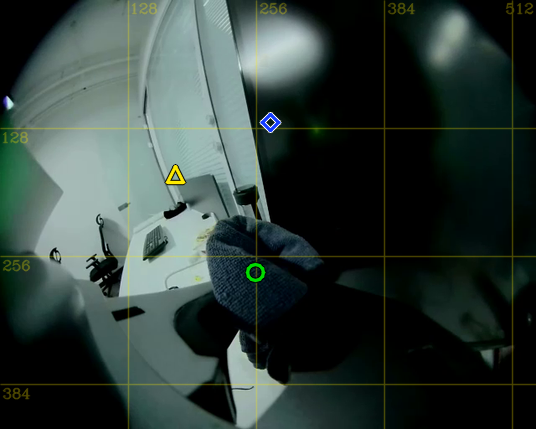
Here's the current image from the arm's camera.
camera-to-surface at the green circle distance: 2.0 inches
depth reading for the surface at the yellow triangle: 39.8 inches
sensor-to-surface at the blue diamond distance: 2.5 inches
